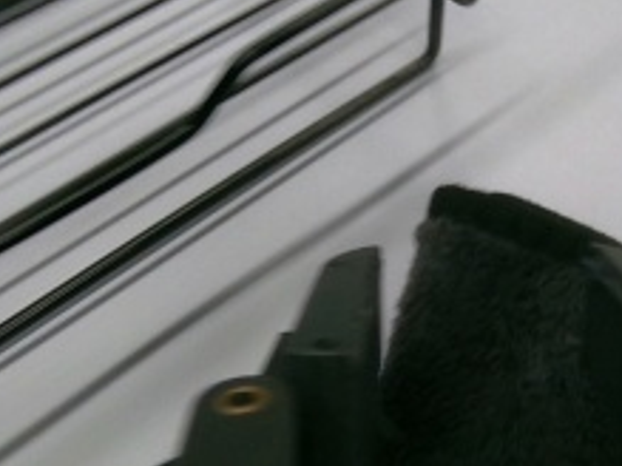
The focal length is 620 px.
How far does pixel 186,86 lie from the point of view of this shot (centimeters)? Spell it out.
Nineteen centimetres.

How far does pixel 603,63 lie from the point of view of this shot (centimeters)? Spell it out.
Seventeen centimetres.

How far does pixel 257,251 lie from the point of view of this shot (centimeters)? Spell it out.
Sixteen centimetres.

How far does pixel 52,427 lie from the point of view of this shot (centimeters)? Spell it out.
Fifteen centimetres.

